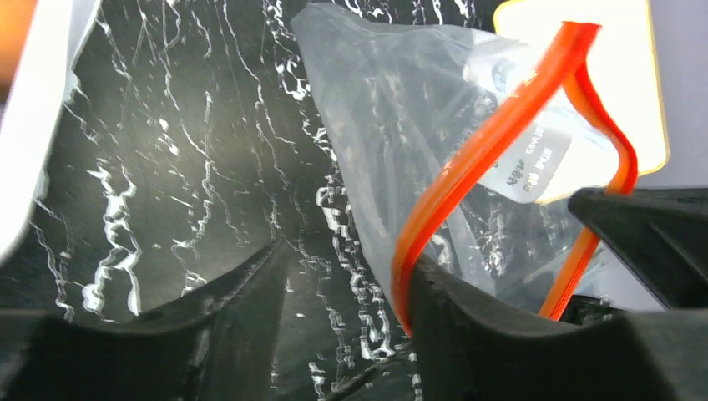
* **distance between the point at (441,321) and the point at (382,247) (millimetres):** 350
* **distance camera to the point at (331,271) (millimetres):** 386
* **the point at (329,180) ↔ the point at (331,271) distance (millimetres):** 97
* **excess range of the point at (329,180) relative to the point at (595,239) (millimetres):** 175
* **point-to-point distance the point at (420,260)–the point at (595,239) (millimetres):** 155
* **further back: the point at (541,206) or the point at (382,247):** point at (541,206)
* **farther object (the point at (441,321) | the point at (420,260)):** point at (420,260)
